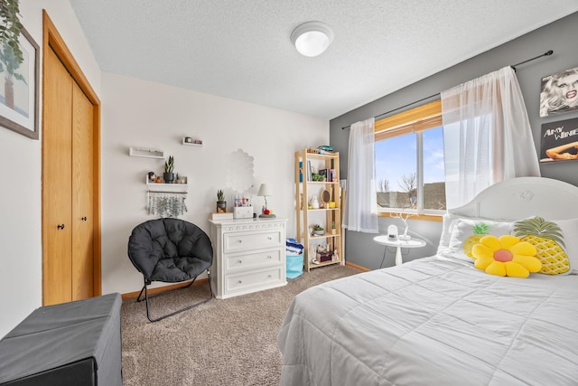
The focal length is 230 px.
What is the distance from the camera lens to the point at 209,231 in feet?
9.83

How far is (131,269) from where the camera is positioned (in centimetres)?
260

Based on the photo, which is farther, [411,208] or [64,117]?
[411,208]

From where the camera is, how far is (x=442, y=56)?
2.23m

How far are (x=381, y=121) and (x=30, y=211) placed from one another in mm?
3430

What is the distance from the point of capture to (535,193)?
1.74m

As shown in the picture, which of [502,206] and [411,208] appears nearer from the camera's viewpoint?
[502,206]

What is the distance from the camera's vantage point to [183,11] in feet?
5.54

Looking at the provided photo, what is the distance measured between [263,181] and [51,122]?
7.52 ft

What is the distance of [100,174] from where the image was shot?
2.43m

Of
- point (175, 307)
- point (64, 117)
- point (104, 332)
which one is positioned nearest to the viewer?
point (104, 332)

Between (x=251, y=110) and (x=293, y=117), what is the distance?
74cm

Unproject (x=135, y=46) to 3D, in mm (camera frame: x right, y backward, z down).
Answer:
(-1431, -2092, -1359)

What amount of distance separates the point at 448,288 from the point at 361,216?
2084 millimetres

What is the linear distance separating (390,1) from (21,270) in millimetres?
2608

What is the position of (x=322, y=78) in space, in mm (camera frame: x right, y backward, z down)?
(397, -2643, -1346)

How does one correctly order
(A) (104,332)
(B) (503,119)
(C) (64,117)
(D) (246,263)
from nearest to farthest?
(A) (104,332), (C) (64,117), (B) (503,119), (D) (246,263)

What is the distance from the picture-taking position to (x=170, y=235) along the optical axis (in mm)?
2570

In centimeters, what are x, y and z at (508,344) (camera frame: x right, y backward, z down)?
(73, -75, 51)

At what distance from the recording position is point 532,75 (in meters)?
1.88

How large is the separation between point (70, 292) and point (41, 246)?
836 mm

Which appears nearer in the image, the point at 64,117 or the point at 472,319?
the point at 472,319

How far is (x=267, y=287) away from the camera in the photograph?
9.30ft
